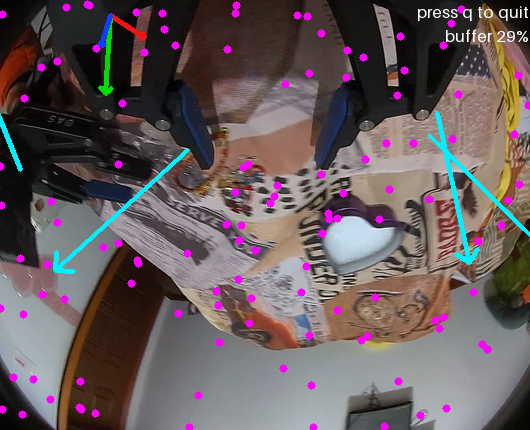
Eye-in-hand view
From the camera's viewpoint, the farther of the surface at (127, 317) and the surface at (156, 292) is the surface at (156, 292).
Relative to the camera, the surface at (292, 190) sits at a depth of 16.9 centimetres.
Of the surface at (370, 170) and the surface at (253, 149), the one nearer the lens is the surface at (253, 149).
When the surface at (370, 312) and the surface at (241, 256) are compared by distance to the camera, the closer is the surface at (241, 256).
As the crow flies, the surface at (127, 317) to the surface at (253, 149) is 207.7 centimetres.
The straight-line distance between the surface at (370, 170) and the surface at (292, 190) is 8.7 centimetres.
